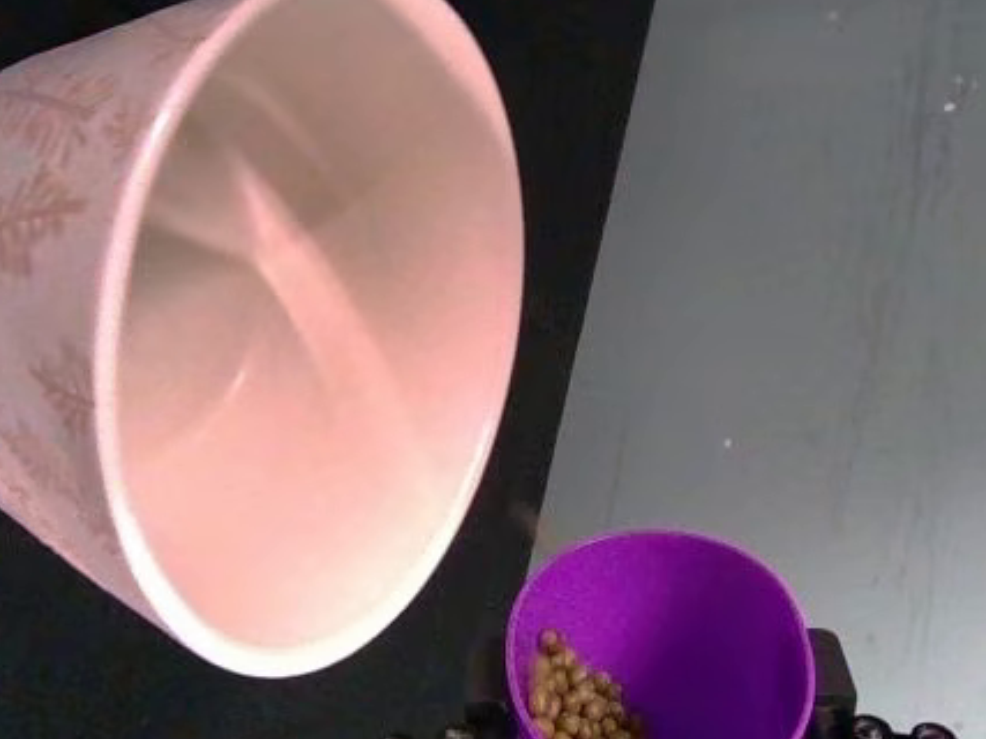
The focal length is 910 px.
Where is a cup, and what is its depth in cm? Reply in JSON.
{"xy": [195, 264], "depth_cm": 21.1}
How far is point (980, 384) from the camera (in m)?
0.715
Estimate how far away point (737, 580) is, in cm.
16.0
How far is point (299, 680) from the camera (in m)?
0.302
